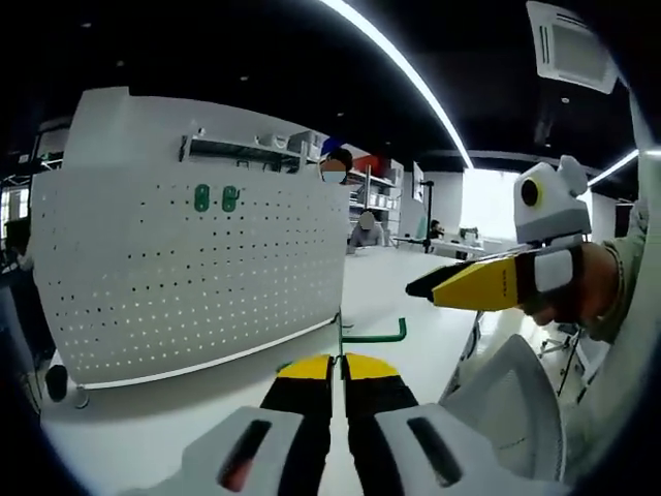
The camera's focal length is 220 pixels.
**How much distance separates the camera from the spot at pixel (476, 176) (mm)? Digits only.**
4519

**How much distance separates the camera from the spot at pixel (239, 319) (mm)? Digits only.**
382

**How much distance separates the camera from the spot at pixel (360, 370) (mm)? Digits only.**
84

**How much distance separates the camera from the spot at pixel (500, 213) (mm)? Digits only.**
4186

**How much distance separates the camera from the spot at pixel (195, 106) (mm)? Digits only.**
1930

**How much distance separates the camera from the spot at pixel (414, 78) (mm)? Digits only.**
1635

